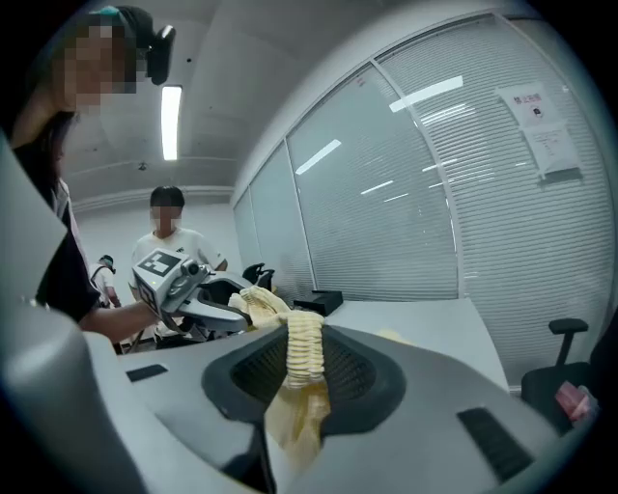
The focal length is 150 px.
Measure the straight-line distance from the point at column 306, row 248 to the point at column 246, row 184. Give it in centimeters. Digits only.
153.8
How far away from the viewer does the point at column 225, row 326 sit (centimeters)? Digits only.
14.2
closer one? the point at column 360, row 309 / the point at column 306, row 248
point at column 360, row 309
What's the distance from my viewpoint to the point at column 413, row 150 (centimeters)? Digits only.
58.4
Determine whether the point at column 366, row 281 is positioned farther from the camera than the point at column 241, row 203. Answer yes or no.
no
